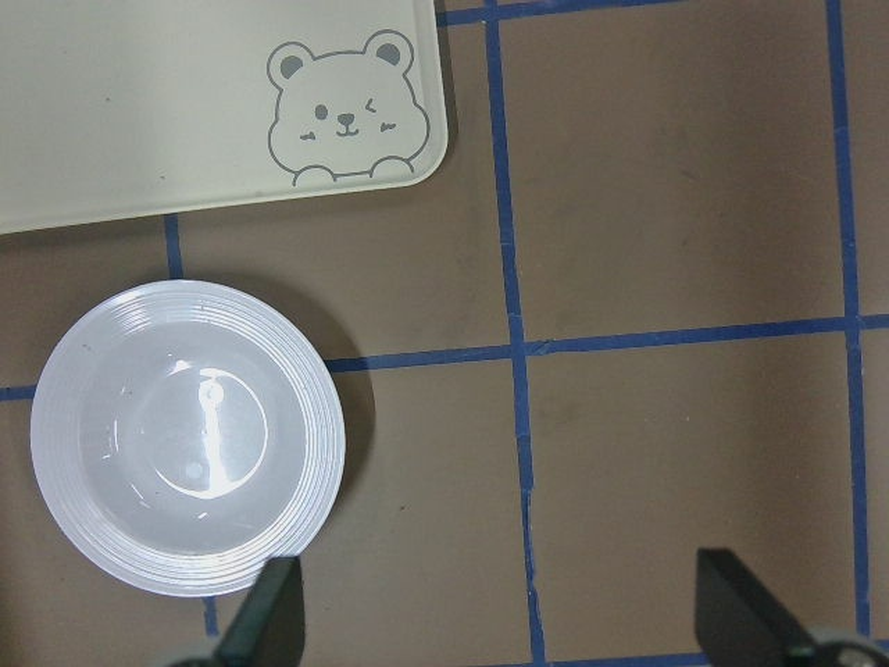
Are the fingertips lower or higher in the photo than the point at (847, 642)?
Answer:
higher
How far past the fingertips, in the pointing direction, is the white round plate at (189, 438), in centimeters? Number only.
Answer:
31.7
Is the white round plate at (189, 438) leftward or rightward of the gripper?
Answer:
left
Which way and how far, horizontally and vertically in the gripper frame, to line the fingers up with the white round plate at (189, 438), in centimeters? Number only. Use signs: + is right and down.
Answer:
-20.5, 5.6
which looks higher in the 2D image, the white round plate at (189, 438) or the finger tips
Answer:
the white round plate at (189, 438)
